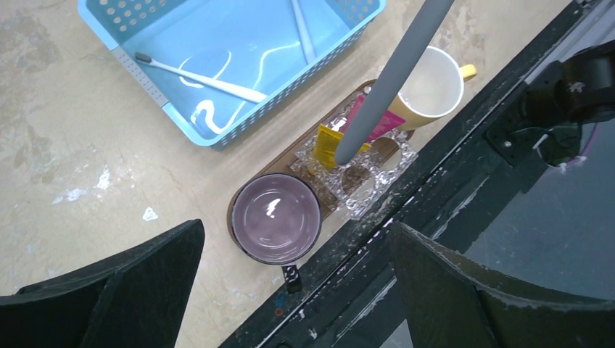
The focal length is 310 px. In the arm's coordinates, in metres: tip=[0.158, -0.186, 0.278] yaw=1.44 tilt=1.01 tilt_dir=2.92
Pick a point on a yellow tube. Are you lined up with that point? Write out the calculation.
Yellow tube: at (329, 137)
Where the gripper would land if lowered straight down: (274, 226)
Gap right in the image ≈ 0.038 m
Gap up in the image ≈ 0.076 m
Image right, in the arm's axes = (cos(yaw), sin(yaw)) = (cos(1.44), sin(1.44)) = (0.130, 0.991)
Image up, in the arm's axes = (-sin(yaw), cos(yaw)) = (-0.991, 0.130)
Move = gap right * image right + gap up * image up = 0.038 * (0.130, 0.991) + 0.076 * (-0.991, 0.130) = (-0.070, 0.048) m
Goal = tip + move = (0.158, -0.186) + (-0.070, 0.048) = (0.088, -0.138) m
Distance to move = sqrt((-0.070)^2 + 0.048^2) = 0.085 m
Lined up (within 0.02 m)? 0.085 >= 0.02, so no
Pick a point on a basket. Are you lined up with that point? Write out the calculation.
Basket: at (225, 39)
Where the gripper would land if lowered straight down: (274, 226)
Gap right in the image ≈ -0.074 m
Gap up in the image ≈ 0.256 m
Image right, in the arm's axes = (cos(yaw), sin(yaw)) = (cos(1.44), sin(1.44)) = (0.130, 0.991)
Image up, in the arm's axes = (-sin(yaw), cos(yaw)) = (-0.991, 0.130)
Move = gap right * image right + gap up * image up = -0.074 * (0.130, 0.991) + 0.256 * (-0.991, 0.130) = (-0.263, -0.040) m
Goal = tip + move = (0.158, -0.186) + (-0.263, -0.040) = (-0.105, -0.226) m
Distance to move = sqrt((-0.263)^2 + (-0.040)^2) = 0.266 m
Lined up (within 0.02 m)? 0.266 >= 0.02, so no
